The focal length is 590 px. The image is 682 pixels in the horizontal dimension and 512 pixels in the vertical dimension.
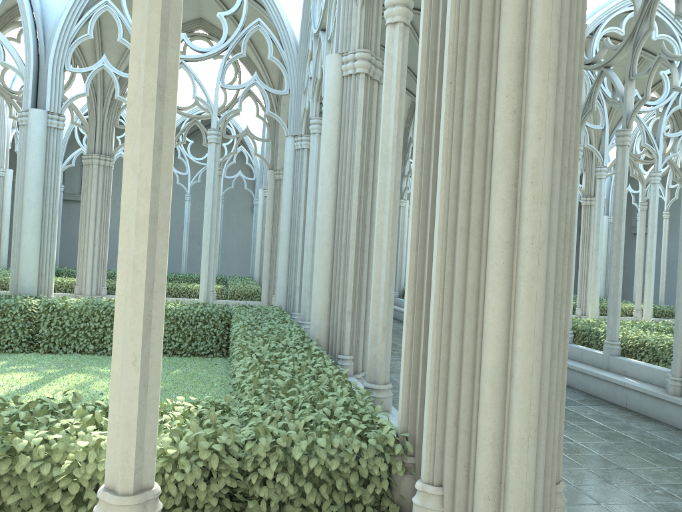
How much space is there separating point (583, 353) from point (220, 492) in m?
8.13

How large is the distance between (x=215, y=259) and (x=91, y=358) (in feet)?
21.1

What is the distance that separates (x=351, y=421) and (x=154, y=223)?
157cm

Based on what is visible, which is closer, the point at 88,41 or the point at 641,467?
the point at 641,467

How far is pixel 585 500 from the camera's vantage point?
4.75m

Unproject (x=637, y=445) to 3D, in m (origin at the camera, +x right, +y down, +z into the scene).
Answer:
(3.21, 2.04, 6.40)

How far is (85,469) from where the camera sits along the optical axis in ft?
9.13

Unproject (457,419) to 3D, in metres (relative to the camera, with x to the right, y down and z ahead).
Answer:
(0.53, 0.75, 2.70)

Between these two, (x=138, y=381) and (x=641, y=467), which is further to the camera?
(x=641, y=467)

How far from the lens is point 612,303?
9.09 metres

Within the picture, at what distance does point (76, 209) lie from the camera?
2655cm

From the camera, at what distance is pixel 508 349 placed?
2608 mm

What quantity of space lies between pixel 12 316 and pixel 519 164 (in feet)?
29.3

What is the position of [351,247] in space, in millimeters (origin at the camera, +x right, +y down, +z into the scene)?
(117, -96, 6291)

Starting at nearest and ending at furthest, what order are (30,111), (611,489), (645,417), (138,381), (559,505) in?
(138,381) → (559,505) → (611,489) → (645,417) → (30,111)

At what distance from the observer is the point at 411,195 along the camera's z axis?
3199 mm

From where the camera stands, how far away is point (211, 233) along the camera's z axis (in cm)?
1081

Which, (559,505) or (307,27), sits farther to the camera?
(307,27)

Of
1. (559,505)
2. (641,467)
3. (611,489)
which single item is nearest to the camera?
(559,505)

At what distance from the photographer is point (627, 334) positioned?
949 cm

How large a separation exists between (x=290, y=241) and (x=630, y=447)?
6.60 meters

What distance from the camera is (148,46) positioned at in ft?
8.02

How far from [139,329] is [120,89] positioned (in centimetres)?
1404
